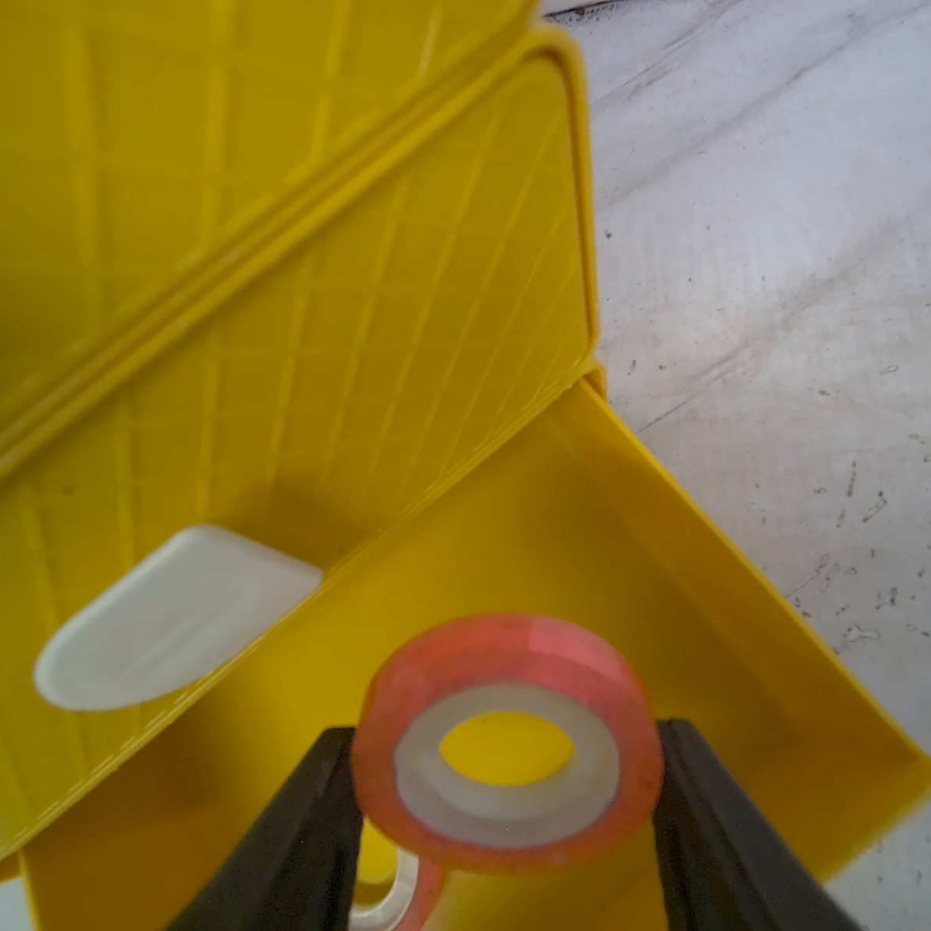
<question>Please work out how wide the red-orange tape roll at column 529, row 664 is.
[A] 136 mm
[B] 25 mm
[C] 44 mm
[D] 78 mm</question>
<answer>C</answer>
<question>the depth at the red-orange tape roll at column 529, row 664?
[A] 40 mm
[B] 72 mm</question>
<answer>B</answer>
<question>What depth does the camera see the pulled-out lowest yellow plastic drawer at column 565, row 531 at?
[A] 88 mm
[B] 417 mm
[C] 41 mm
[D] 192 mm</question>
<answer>D</answer>
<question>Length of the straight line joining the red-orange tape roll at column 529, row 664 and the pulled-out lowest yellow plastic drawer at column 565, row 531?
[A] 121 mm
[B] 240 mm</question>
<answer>A</answer>
